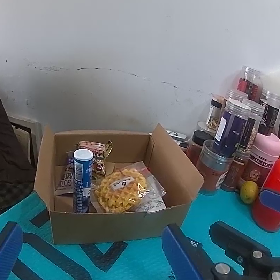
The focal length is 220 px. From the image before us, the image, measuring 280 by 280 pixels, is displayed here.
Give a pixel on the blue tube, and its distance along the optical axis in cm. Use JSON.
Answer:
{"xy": [82, 185], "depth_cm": 30.7}

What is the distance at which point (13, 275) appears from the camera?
0.748 feet

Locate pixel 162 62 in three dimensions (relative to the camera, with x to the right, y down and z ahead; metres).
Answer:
(0.075, -0.235, 0.625)

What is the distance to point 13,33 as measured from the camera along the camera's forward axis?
0.742m

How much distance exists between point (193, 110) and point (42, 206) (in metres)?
0.504

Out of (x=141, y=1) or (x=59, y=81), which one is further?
(x=59, y=81)

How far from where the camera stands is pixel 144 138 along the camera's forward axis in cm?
52.3

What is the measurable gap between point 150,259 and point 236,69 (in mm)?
532

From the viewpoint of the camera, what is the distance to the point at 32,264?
25.5 cm

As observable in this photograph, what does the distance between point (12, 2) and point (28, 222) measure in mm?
913

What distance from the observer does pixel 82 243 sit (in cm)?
31.3

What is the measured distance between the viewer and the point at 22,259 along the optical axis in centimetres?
25.7

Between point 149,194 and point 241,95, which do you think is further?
point 241,95

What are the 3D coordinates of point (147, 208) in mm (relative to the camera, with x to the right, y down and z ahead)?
(16, 118, 358)

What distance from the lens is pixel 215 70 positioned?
0.579 metres

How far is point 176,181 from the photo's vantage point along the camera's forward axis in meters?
0.399

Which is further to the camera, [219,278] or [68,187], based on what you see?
[68,187]

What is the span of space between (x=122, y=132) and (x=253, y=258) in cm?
42.3

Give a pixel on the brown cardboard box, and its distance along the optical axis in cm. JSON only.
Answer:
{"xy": [119, 226], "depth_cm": 30.7}
